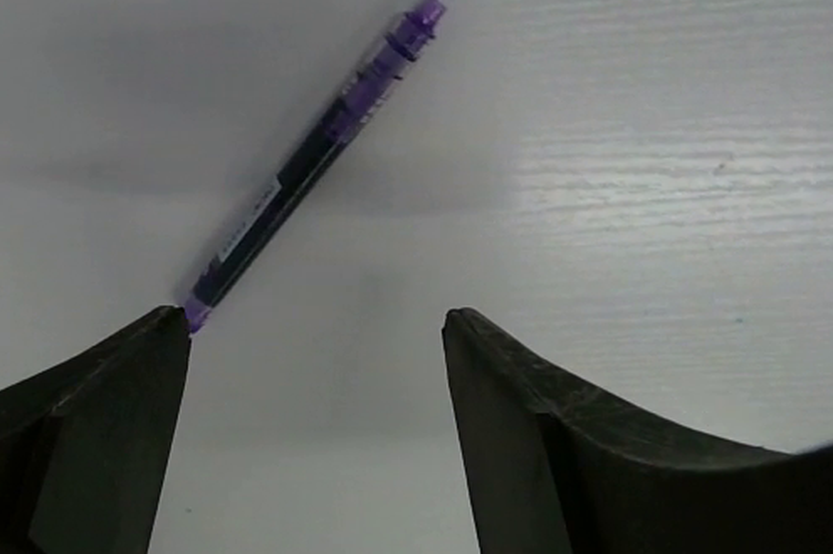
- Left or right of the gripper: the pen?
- Right
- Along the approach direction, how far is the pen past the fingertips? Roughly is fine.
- 2 inches
